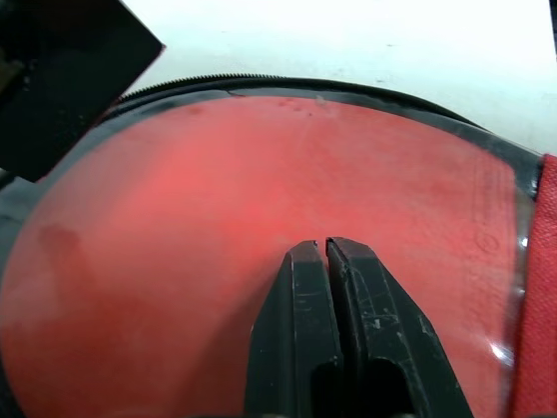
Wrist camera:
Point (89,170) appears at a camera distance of 5.1in.
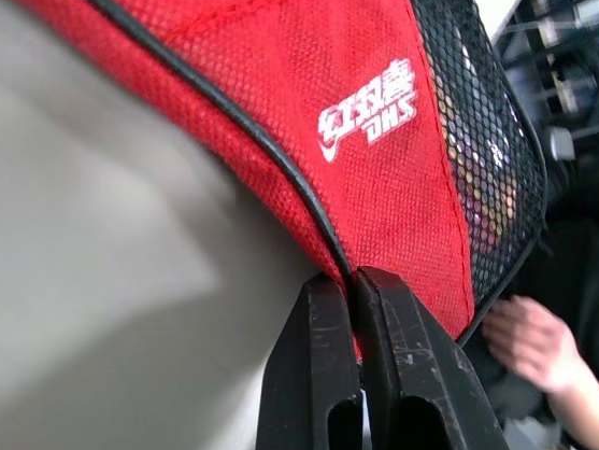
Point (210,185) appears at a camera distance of 3.7in.
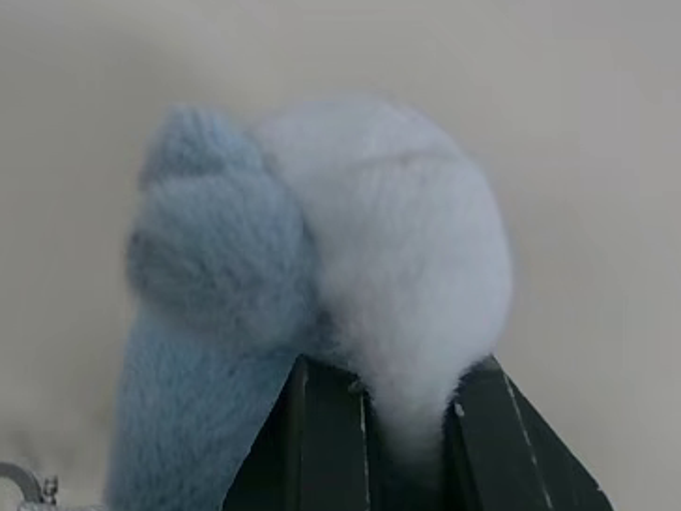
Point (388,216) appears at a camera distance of 3.0in.
